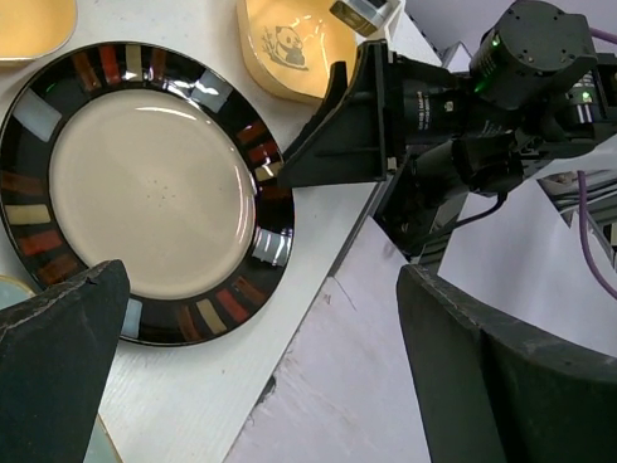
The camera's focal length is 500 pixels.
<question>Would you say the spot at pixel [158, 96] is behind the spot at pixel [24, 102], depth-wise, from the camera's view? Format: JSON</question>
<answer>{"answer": true}</answer>
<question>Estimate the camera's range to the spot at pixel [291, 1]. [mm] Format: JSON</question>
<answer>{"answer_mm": 504}</answer>
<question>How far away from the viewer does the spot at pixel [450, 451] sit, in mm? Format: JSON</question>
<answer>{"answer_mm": 107}</answer>
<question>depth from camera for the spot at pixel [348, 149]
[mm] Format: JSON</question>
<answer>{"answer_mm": 365}</answer>
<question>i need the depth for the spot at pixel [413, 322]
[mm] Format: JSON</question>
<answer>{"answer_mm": 134}</answer>
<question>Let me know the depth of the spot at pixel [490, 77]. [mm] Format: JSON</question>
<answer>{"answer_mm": 349}</answer>
